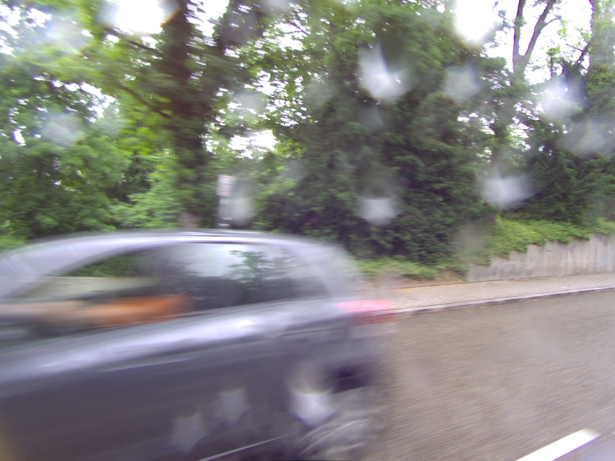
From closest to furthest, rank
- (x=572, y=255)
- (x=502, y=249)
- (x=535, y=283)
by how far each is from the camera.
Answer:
(x=535, y=283)
(x=502, y=249)
(x=572, y=255)

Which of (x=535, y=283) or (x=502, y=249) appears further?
(x=502, y=249)

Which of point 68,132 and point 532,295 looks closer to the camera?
point 532,295

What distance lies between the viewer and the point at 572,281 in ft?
37.9

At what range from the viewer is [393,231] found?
11.3 m

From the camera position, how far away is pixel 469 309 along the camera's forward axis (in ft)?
25.0

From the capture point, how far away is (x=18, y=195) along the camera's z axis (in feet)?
68.7

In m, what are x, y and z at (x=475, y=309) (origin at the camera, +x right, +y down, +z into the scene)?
(3.39, 1.54, 7.55)

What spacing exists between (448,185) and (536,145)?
24.1 ft

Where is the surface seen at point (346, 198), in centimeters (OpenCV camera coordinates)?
(98, -78, 940)

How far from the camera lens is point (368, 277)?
3.22 m

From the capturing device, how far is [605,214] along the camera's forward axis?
18.6m

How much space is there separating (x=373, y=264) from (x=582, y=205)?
16147 mm

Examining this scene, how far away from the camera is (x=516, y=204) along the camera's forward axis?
1546 cm

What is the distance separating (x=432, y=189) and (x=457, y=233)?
173 cm

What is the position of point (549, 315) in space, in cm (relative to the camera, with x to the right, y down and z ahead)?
(460, 156, 711)

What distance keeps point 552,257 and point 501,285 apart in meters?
5.44

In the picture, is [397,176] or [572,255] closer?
[397,176]

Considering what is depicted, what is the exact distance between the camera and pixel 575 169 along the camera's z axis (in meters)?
15.5

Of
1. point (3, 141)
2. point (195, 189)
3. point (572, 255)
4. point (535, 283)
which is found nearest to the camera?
point (195, 189)

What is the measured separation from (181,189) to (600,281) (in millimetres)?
12573

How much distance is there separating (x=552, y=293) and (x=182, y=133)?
10.1 m

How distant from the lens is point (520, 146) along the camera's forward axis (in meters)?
16.1
